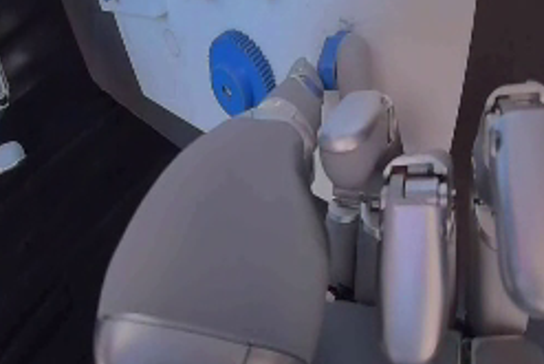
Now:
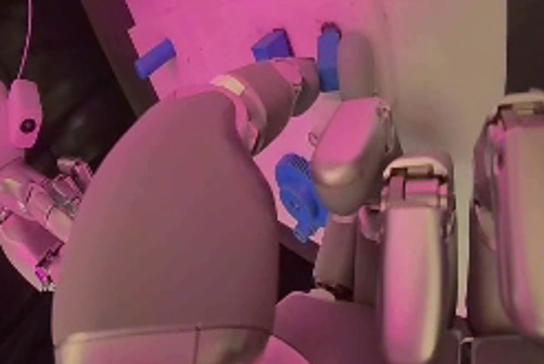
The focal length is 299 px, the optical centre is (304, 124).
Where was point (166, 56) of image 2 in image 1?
out of view
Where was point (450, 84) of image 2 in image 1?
out of view
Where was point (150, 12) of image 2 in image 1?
out of view
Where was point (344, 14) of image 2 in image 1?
out of view
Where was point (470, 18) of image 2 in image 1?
out of view
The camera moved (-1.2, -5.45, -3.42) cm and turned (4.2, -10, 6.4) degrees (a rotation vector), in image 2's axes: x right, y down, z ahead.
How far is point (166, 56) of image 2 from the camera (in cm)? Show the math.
Same point in image 1: out of view, so can't triangulate
Estimated depth: about 26.3 cm
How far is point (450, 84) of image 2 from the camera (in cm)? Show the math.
Same point in image 1: out of view, so can't triangulate
Estimated depth: about 12.6 cm
